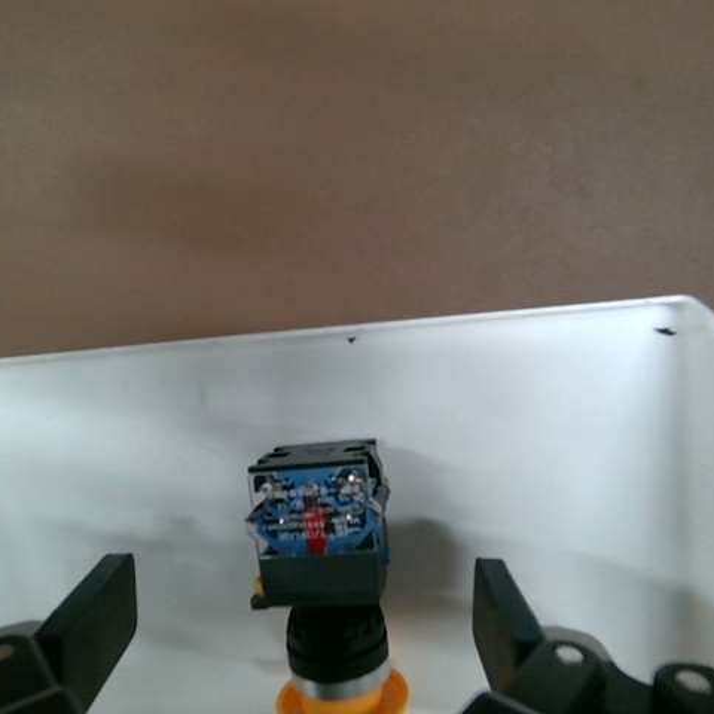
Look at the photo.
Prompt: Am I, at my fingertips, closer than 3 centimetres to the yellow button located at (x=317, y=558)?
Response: yes

